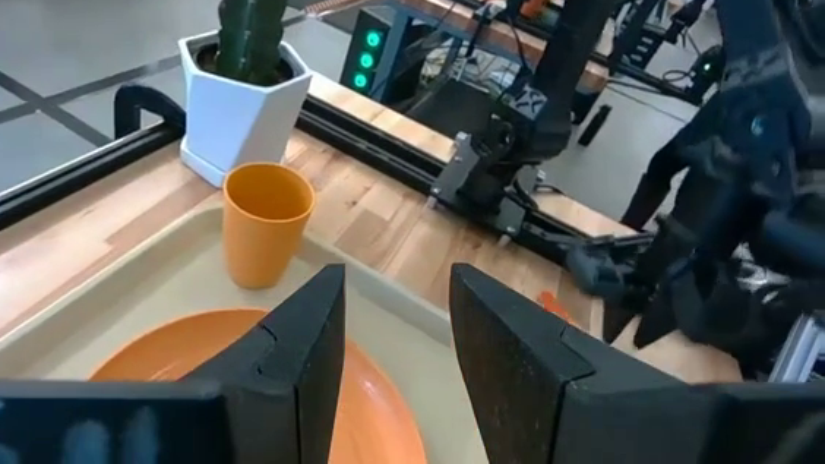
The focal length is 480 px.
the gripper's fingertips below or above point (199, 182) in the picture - below
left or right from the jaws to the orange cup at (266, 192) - left
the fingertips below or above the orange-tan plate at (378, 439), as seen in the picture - above
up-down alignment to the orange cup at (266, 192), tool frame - down by 85 mm
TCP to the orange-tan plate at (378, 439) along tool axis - 184 mm
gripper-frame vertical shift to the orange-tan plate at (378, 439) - down by 239 mm
